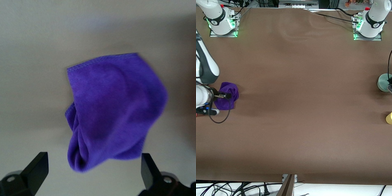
Is the purple cloth at (114, 112) inside 0.1 meters of the manipulator's finger tips? Answer yes or no.

yes

